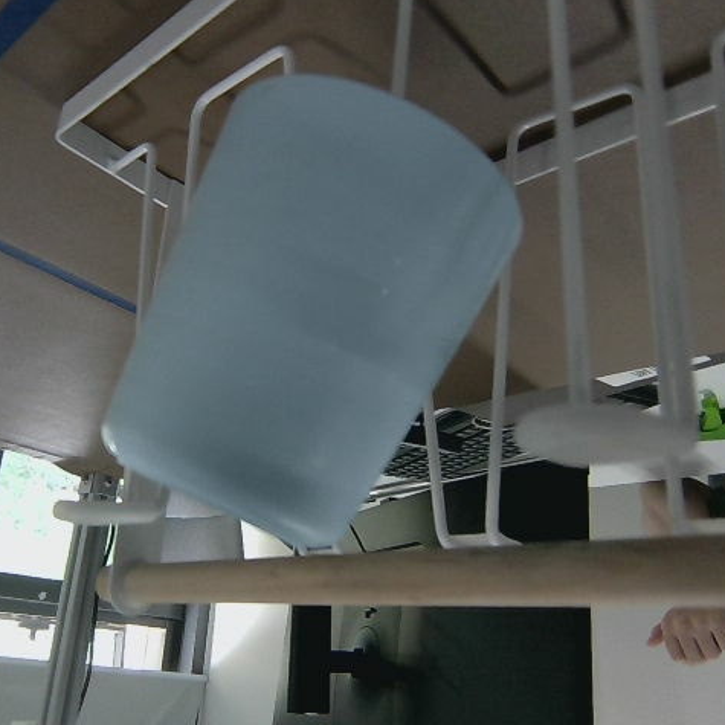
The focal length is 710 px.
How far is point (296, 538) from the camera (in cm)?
14.4
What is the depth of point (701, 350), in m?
0.43
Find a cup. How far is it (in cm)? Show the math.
Pixel: (348, 237)
Edges: (221, 508), (407, 103)
Size in pixels = sqrt((407 - 221)^2 + (508 - 103)^2) = 446 px
True size ≈ 8.5 cm
Depth = focal length * true size / size in pixels = 710 * 8.5 / 446 = 13.5 cm
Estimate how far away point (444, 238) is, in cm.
13.7
